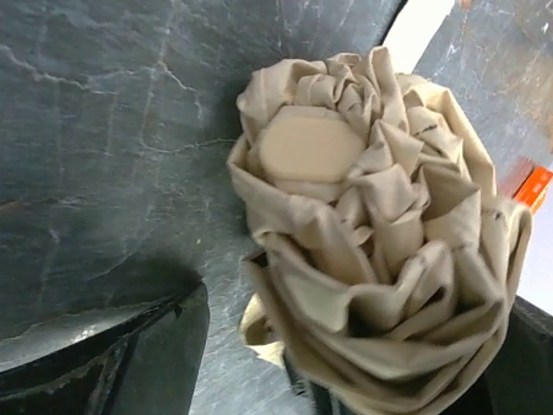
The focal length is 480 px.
What distance lies between the fabric at column 386, row 276 and the tips of the gripper in inches? Use a full sentence. Answer: The fabric at column 386, row 276 lies roughly 2.0 inches from the fingertips.
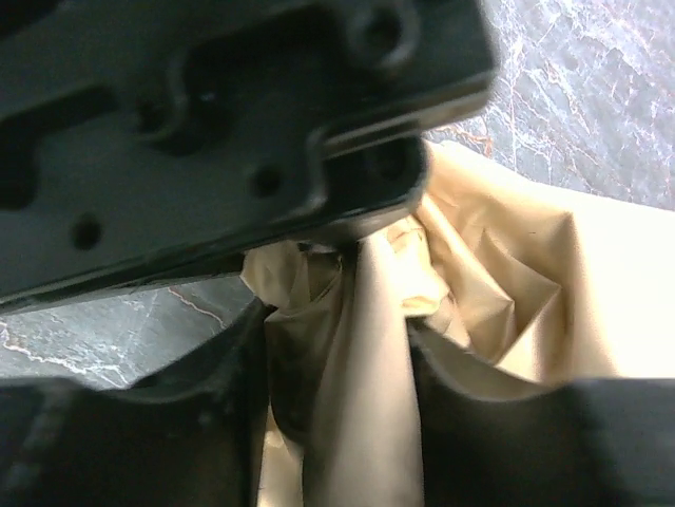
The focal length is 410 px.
What distance lies between the fabric at column 540, row 279 and the tips of the gripper in inches? Use a full sentence. Answer: The fabric at column 540, row 279 lies roughly 3.3 inches from the fingertips.
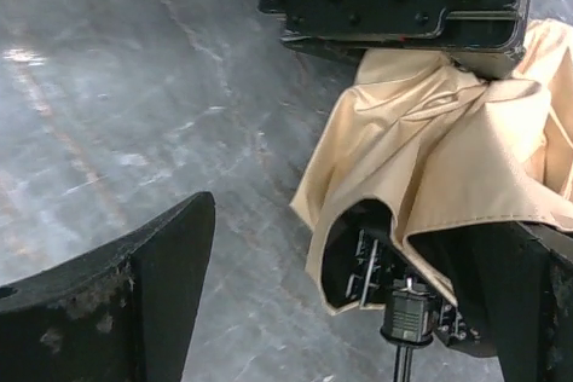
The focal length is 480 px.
What distance lies between the fabric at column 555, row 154 and the tips of the gripper in inches? Use a full sentence. Answer: The fabric lies roughly 3.7 inches from the fingertips.
